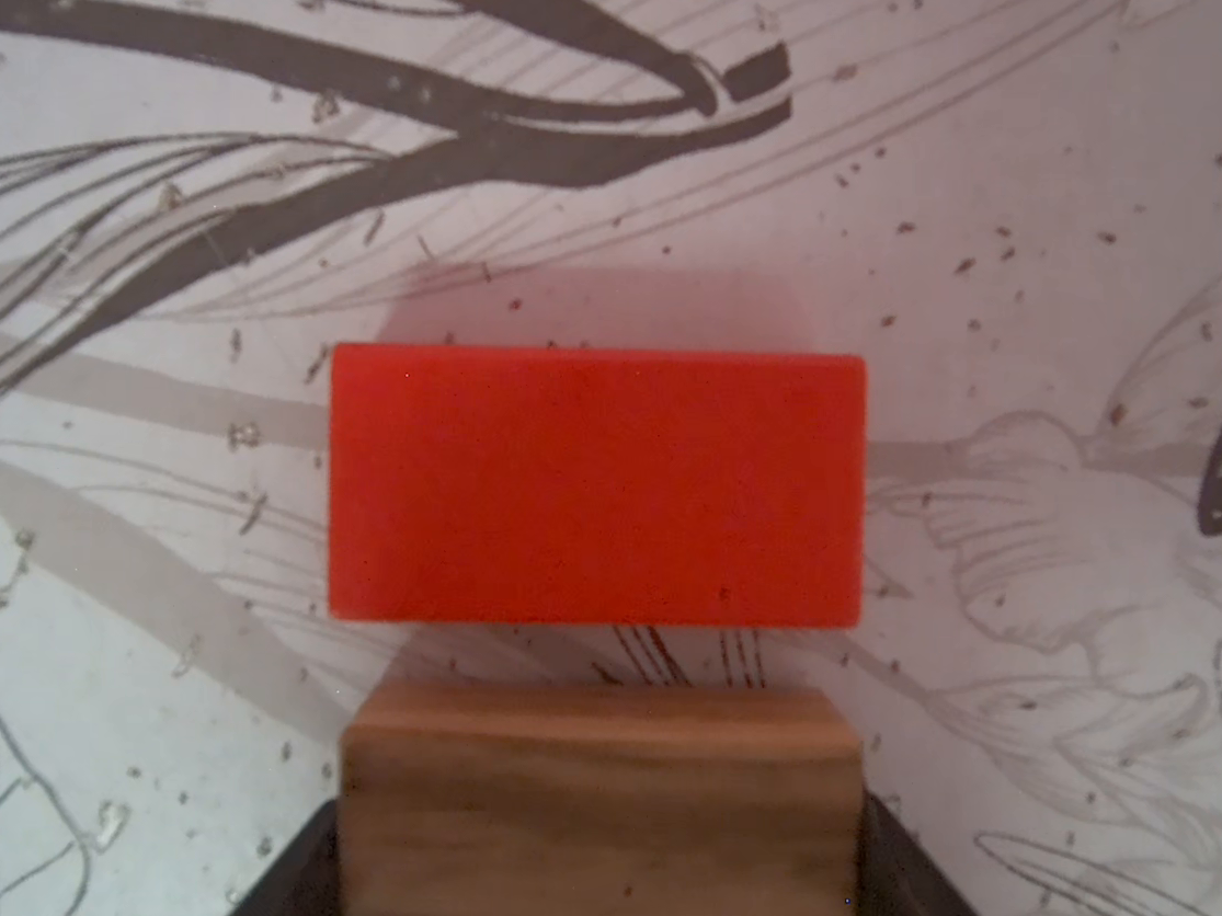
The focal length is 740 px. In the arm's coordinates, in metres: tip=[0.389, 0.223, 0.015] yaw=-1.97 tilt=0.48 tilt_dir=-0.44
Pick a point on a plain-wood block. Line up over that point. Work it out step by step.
Plain-wood block: pixel (596, 871)
Spot straight below the gripper: (602, 843)
Gap right in the image ≈ -0.001 m
Gap up in the image ≈ 0.004 m
Image right, in the arm's axes = (cos(yaw), sin(yaw)) = (cos(-1.97), sin(-1.97)) = (-0.389, -0.921)
Image up, in the arm's axes = (-sin(yaw), cos(yaw)) = (0.921, -0.389)
Move = gap right · image right + gap up · image up = -0.001 · (-0.389, -0.921) + 0.004 · (0.921, -0.389) = (0.004, -0.001) m
Goal = tip + move = (0.389, 0.223) + (0.004, -0.001) = (0.393, 0.222) m
Distance to move = √(0.004² + (-0.001)²) = 0.004 m
Lined up to begin with (within 0.02 m)? 0.004 < 0.02, so yes
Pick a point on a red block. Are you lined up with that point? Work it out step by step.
Red block: pixel (596, 489)
Spot straight below the gripper: (602, 843)
Gap right in the image ≈ -0.001 m
Gap up in the image ≈ 0.043 m
Image right, in the arm's axes = (cos(yaw), sin(yaw)) = (cos(-1.97), sin(-1.97)) = (-0.389, -0.921)
Image up, in the arm's axes = (-sin(yaw), cos(yaw)) = (0.921, -0.389)
Move = gap right · image right + gap up · image up = -0.001 · (-0.389, -0.921) + 0.043 · (0.921, -0.389) = (0.040, -0.016) m
Goal = tip + move = (0.389, 0.223) + (0.040, -0.016) = (0.429, 0.207) m
Distance to move = √(0.040² + (-0.016)²) = 0.043 m
Lined up (within 0.02 m)? 0.043 ≥ 0.02, so no
